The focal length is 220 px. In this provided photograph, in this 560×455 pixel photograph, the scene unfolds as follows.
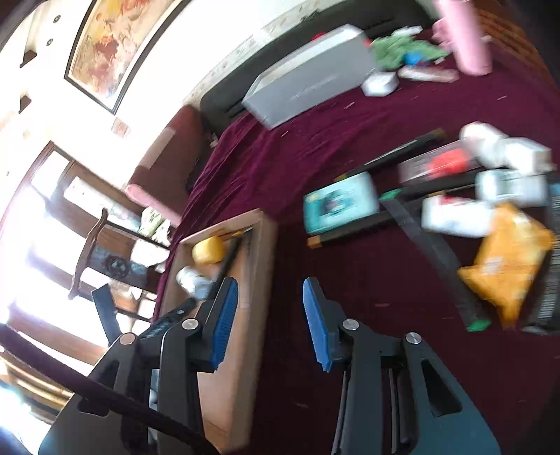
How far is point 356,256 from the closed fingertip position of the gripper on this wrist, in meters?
0.107

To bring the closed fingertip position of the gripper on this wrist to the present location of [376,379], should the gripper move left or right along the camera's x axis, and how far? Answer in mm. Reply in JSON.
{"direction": "right", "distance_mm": 32}

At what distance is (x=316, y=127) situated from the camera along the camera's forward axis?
0.342m

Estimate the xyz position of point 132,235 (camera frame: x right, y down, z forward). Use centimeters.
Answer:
(-61.4, 2.7, 83.1)

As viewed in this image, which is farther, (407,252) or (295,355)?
(295,355)

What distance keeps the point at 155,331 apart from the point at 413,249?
0.270m

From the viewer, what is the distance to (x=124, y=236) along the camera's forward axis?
2596mm

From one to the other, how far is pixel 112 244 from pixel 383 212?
319.0cm

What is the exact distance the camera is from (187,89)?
1.464 metres

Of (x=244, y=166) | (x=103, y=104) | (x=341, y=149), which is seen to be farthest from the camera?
(x=103, y=104)

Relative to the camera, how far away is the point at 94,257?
0.683 m

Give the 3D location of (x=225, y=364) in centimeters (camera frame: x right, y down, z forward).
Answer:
(-5.3, 16.5, 22.4)

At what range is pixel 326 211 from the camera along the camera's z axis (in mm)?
225

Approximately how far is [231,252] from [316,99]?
0.329m

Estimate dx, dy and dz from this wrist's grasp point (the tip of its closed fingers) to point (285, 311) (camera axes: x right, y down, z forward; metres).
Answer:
(0.016, 0.050, 0.089)

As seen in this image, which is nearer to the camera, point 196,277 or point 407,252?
point 407,252

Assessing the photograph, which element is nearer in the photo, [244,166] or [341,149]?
[341,149]

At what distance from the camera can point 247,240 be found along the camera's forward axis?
0.307 metres

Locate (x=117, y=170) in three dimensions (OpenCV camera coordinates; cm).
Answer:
(-213.0, -83.0, 240.1)

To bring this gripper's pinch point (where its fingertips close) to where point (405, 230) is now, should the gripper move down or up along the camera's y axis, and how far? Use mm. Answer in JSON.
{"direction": "up", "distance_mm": 36}

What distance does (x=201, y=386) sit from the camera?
22.6 cm

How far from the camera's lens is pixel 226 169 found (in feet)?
1.593

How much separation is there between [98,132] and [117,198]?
1089mm

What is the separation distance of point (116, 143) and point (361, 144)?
278.3cm

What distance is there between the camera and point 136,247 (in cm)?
226.7

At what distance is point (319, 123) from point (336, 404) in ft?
1.315

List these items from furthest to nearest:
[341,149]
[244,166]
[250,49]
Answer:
[250,49] > [244,166] > [341,149]
